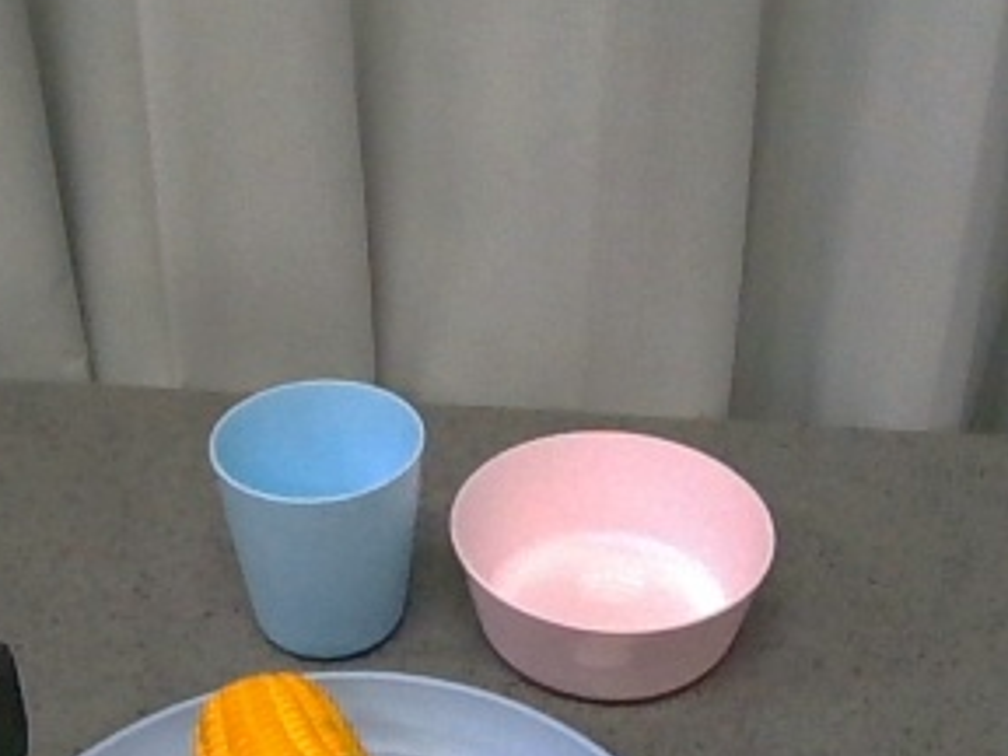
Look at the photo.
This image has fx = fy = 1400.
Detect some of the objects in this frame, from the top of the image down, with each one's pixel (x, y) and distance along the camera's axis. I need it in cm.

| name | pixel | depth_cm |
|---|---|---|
| light blue cup | [320, 481] | 54.8 |
| pink bowl | [617, 565] | 56.3 |

